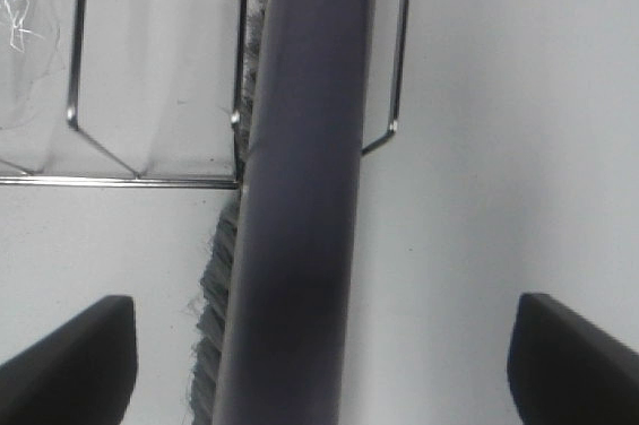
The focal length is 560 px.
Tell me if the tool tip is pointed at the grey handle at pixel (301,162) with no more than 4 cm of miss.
Yes.
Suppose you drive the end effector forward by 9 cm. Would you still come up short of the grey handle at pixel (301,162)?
No.
